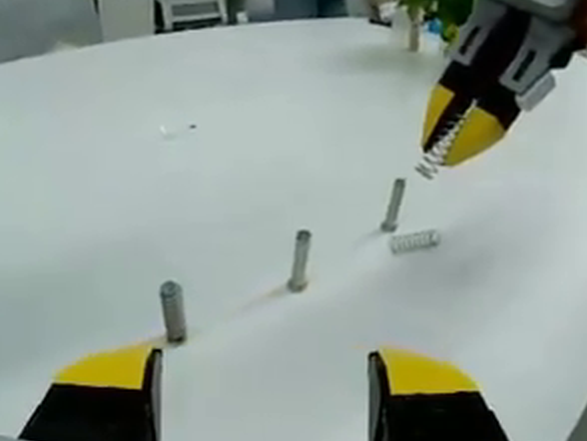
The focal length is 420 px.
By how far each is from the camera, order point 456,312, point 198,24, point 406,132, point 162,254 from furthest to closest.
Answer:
point 198,24 → point 406,132 → point 162,254 → point 456,312

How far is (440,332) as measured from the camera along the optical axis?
0.330 metres

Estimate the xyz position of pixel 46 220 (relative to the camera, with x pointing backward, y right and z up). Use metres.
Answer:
(-0.395, -0.260, -0.007)

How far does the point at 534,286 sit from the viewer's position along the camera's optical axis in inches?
14.69

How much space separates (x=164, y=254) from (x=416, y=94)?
61.6 cm

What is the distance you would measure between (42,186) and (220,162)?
22.5 centimetres

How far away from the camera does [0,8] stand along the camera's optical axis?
900mm

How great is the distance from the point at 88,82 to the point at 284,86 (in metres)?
0.389

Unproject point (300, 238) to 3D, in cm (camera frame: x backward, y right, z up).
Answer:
(-32.7, 0.5, -1.4)

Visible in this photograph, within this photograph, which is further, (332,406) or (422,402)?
(332,406)

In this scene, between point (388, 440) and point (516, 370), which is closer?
point (388, 440)

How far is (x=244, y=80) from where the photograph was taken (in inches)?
30.44

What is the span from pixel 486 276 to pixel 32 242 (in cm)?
45.0

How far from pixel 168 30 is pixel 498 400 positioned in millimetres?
3100

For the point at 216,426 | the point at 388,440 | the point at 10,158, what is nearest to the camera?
the point at 388,440

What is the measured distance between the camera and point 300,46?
1019 millimetres

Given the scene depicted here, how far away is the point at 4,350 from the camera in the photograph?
0.870ft

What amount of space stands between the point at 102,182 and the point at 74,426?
440mm

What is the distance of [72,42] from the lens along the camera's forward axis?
111.9 centimetres

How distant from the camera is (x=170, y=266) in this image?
368 millimetres

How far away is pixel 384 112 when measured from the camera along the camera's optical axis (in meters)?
0.697

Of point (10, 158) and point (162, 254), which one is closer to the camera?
point (162, 254)

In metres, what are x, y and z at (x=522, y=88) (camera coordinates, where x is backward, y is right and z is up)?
(-0.238, 0.151, 0.081)
